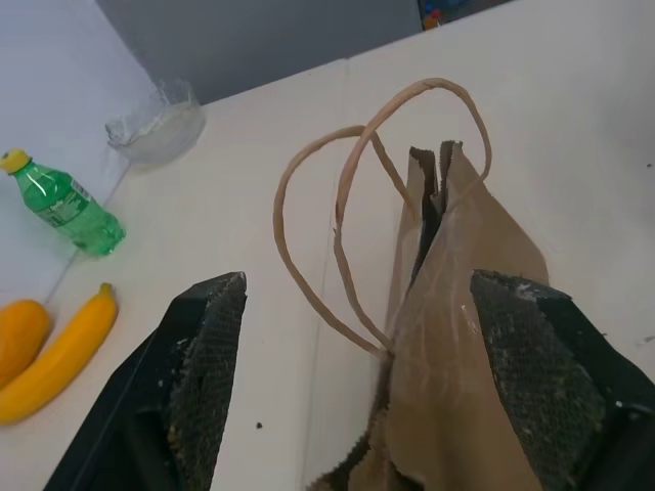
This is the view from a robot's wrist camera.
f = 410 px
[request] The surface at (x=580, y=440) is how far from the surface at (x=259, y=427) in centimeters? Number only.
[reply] 28.2
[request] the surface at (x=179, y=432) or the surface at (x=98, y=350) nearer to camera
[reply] surface at (x=179, y=432)
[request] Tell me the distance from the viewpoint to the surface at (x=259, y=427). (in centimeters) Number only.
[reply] 30.8
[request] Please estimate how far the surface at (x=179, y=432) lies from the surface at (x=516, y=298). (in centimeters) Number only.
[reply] 6.7
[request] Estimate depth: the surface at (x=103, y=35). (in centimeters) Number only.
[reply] 68.4
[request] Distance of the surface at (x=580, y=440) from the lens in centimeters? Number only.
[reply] 6.3
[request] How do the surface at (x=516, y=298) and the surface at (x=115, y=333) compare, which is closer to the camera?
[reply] surface at (x=516, y=298)
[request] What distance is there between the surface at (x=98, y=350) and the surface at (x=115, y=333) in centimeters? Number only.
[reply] 2.3
